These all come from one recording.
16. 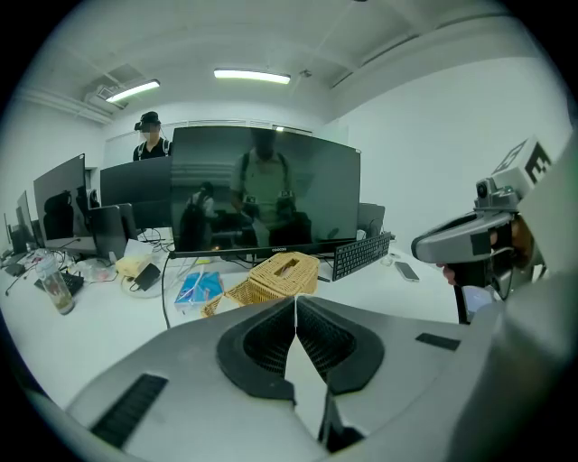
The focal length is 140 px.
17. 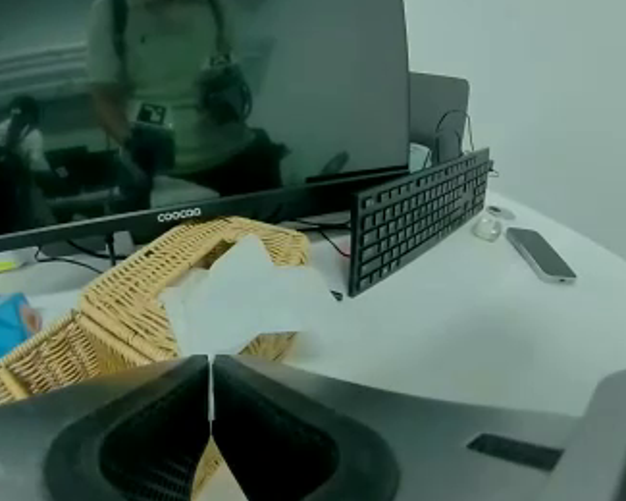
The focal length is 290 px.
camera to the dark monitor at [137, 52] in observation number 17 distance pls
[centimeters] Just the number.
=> 18
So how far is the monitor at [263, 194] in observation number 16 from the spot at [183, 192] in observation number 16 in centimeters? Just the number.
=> 22
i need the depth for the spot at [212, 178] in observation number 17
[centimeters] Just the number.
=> 26
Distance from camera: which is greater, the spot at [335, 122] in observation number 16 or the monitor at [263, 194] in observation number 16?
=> spot at [335, 122] in observation number 16
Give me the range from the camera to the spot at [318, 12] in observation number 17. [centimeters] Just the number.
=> 26
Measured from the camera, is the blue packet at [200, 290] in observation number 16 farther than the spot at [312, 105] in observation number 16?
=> No
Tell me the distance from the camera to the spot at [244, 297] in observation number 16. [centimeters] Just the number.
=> 30
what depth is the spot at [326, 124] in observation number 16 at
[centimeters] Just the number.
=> 254
